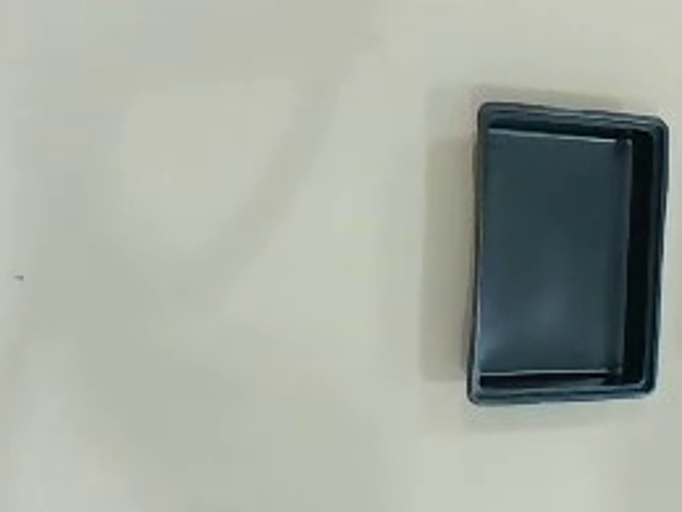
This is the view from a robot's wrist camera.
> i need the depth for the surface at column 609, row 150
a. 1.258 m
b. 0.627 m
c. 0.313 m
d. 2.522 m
b. 0.627 m
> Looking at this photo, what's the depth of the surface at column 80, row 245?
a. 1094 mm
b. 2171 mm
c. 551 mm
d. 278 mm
c. 551 mm
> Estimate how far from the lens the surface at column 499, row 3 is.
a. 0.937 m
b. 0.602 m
b. 0.602 m
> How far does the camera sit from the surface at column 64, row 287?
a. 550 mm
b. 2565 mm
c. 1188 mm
a. 550 mm
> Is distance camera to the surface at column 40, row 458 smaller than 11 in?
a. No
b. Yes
a. No
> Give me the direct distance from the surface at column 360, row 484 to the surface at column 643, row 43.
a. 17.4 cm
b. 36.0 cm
b. 36.0 cm
